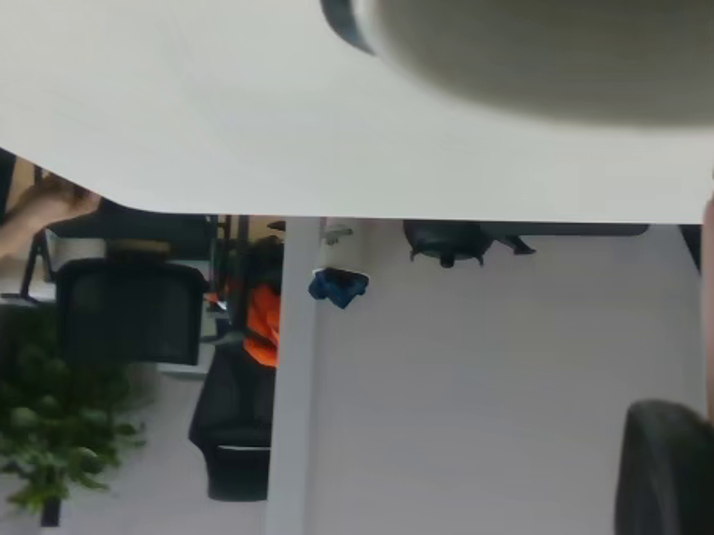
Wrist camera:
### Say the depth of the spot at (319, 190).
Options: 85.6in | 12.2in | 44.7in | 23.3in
23.3in

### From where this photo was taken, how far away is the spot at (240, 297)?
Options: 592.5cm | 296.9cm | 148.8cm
296.9cm

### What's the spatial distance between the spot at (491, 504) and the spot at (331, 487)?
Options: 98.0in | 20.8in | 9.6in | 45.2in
9.6in

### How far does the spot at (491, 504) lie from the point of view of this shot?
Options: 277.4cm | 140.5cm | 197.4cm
140.5cm

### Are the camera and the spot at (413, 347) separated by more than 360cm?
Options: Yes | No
No

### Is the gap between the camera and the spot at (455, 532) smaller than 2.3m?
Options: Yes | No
Yes

